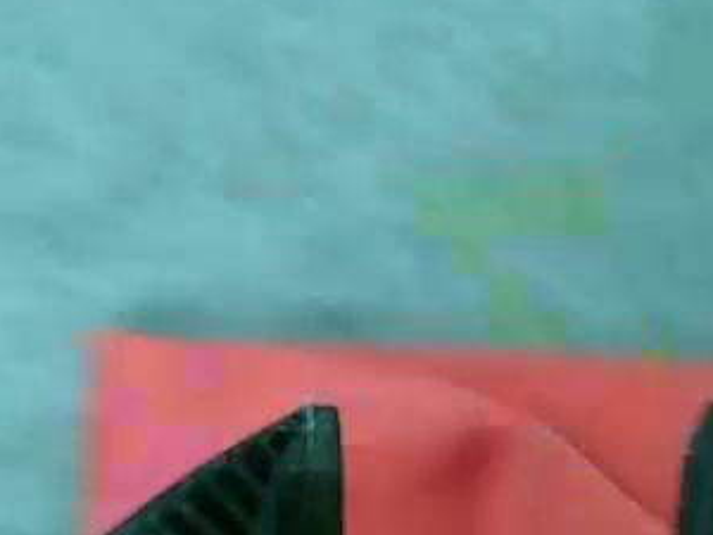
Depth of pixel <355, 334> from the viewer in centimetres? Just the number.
26.1
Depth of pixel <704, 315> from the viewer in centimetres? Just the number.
27.8
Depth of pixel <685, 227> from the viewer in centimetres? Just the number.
27.7
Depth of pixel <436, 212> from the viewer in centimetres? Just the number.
26.6
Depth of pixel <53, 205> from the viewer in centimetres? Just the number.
24.9
